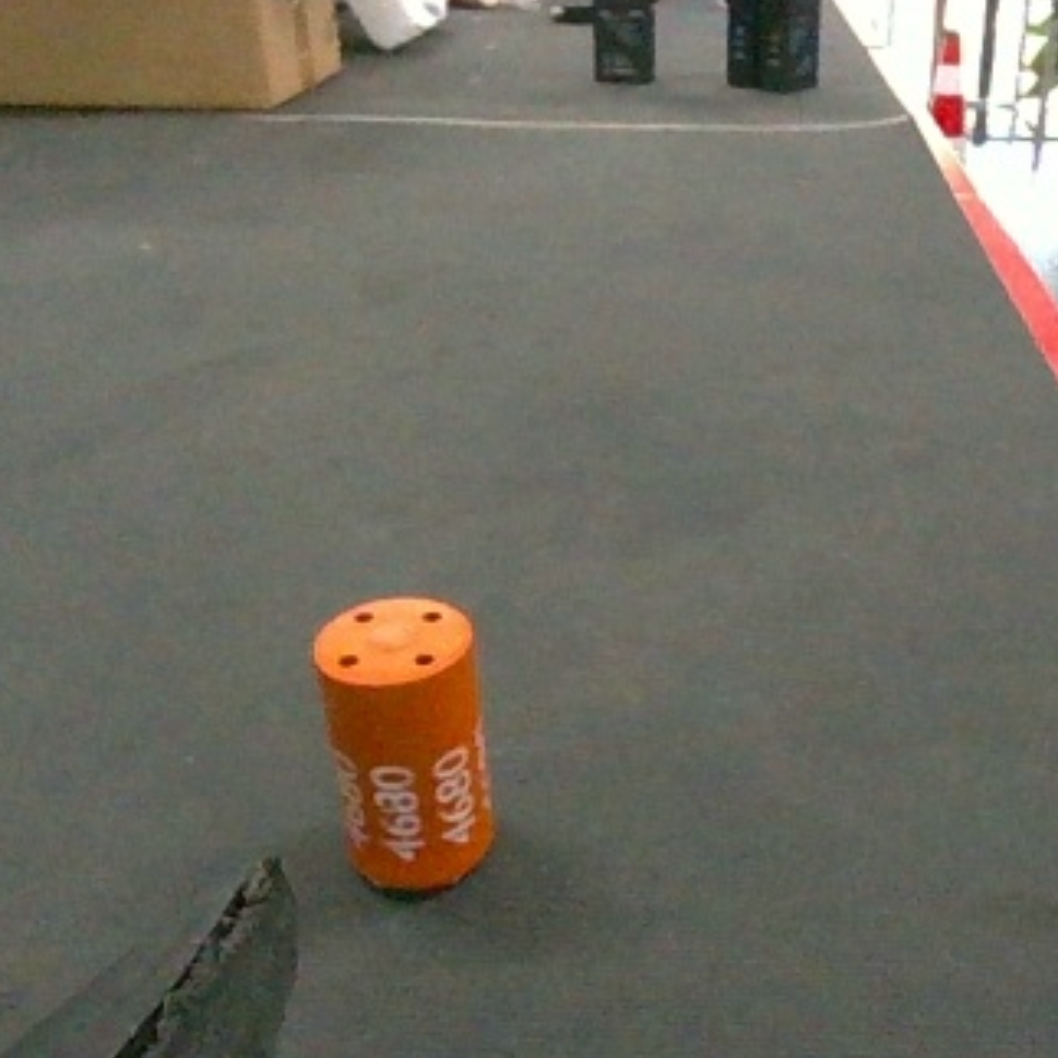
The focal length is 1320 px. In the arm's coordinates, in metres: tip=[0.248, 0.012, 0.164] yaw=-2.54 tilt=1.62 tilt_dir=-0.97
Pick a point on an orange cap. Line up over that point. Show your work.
Orange cap: pixel (404, 745)
Going straight down, the gripper lands: below the picture
Error right in the picture ≈ -0.095 m
Error up in the picture ≈ 0.213 m
Picture right, in the arm's axes = (cos(yaw), sin(yaw)) = (cos(-2.54), sin(-2.54)) = (-0.824, -0.566)
Picture up, in the arm's axes = (-sin(yaw), cos(yaw)) = (0.566, -0.824)
Move = error right * picture right + error up * picture up = -0.095 * (-0.824, -0.566) + 0.213 * (0.566, -0.824) = (0.199, -0.122) m
Goal = tip + move = (0.248, 0.012) + (0.199, -0.122) = (0.447, -0.110) m
Length of the move = sqrt(0.199^2 + (-0.122)^2) = 0.233 m
Lined up already (within 0.02 m)? 0.233 >= 0.02, so no
